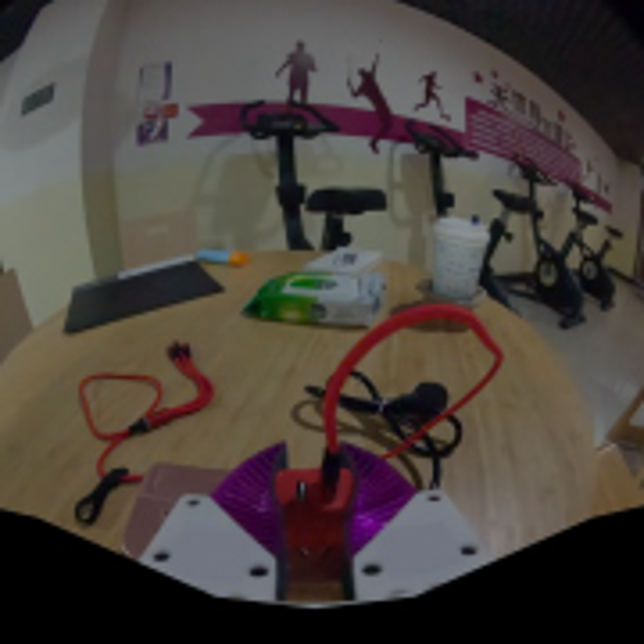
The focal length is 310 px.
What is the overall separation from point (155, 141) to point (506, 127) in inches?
119.75

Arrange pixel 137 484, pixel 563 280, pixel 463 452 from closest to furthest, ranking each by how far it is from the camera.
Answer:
pixel 137 484, pixel 463 452, pixel 563 280

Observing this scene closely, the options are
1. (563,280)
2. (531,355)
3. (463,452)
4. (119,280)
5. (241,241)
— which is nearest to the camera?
(463,452)

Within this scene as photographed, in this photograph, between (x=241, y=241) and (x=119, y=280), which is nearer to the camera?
(x=119, y=280)

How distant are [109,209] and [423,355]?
6.294ft

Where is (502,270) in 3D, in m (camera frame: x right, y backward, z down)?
(1.940, -2.927, -0.558)

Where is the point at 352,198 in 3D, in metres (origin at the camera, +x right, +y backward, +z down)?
(0.104, -0.997, -0.416)

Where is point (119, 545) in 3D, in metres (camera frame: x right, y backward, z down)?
(-0.141, -0.137, 0.157)

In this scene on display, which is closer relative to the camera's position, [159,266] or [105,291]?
[105,291]

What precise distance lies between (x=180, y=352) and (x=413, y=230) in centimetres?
234.4

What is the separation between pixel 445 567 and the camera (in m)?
0.065

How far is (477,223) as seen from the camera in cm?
39.5

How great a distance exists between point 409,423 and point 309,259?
560mm

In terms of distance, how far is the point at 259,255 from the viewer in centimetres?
77.1

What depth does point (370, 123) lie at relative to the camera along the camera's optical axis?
1886 mm

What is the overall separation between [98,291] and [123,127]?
1598 mm

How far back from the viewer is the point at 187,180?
1.696 meters

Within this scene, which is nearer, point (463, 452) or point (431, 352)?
point (463, 452)

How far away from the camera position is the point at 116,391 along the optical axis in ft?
0.951

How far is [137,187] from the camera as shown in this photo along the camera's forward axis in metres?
1.588

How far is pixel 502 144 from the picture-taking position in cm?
228.1

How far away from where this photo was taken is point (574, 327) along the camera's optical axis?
2.114m

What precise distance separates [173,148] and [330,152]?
104.4 cm
